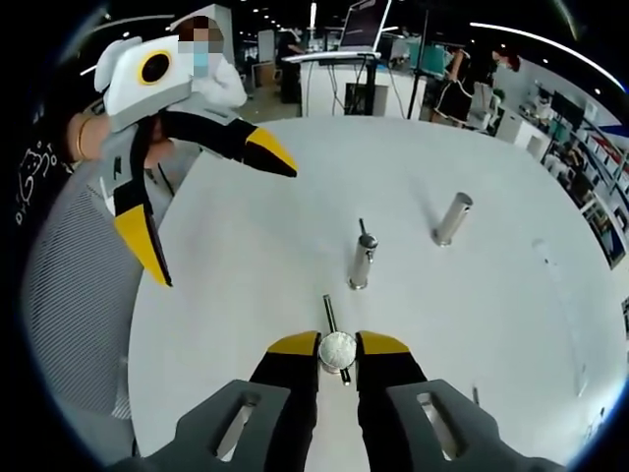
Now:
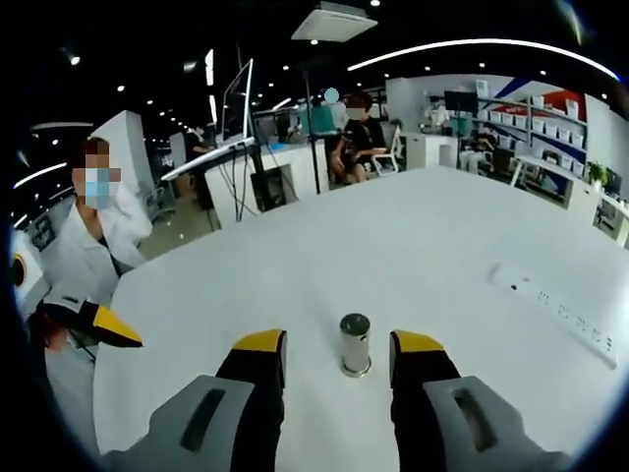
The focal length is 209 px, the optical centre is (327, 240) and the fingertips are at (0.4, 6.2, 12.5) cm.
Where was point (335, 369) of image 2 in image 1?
[428, 235]
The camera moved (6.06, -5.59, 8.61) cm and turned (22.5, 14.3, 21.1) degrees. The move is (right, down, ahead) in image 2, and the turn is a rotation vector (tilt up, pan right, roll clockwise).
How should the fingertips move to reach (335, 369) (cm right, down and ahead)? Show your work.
Same point in image 1: (428, 235)
Lens distortion: too large to triangulate
Estimated depth ≈ 15.5 cm
Right of the camera ≈ 0.7 cm
Down from the camera ≈ 11.1 cm
Offset = (right, down, depth) - fingertips = (0.7, 11.1, 15.5) - (0.4, 6.2, 12.5) = (0.3, 4.9, 3.0) cm
Is that point where the fingertips would close? no
